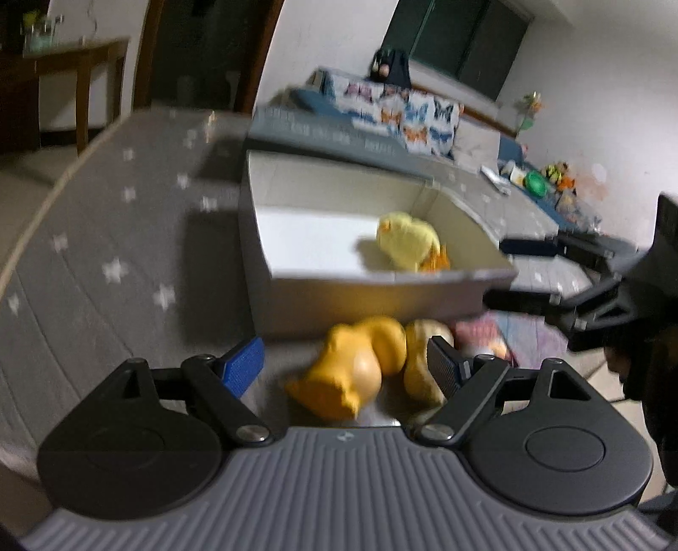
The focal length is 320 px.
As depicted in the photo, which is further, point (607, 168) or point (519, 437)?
point (607, 168)

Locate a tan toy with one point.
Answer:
(418, 373)

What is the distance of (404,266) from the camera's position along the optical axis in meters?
0.354

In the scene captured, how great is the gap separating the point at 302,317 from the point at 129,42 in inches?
89.05

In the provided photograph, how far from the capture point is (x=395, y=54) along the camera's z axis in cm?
189.4

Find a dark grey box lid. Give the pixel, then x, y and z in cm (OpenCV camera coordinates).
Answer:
(322,132), at (-3.3, -21.2, 46.5)

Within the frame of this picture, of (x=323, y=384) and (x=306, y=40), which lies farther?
(x=306, y=40)

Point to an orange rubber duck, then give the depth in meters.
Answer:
[352,373], 0.182 meters

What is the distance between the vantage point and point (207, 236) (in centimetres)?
31.4

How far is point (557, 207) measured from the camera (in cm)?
256.0

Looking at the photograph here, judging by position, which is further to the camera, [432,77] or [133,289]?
[432,77]

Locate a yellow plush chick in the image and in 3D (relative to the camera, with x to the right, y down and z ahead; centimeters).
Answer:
(409, 248), at (7.1, -2.1, 34.1)

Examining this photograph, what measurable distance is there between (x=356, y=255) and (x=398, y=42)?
323.3 centimetres

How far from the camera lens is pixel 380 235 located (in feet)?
1.212

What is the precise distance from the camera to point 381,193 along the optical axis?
422mm

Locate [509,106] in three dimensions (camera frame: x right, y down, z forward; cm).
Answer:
(210.1, -204.4, 325.2)

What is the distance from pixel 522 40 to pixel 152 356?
4.702 meters

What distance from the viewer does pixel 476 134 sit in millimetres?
2481

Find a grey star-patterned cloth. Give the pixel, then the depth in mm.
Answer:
[106, 254], 245 mm

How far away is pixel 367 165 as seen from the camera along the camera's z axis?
1.417 ft

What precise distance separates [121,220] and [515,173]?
325.9cm

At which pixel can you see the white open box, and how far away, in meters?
[339, 284], 0.222 meters

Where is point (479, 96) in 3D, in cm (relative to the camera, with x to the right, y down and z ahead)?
(158.3, -199.6, 309.0)
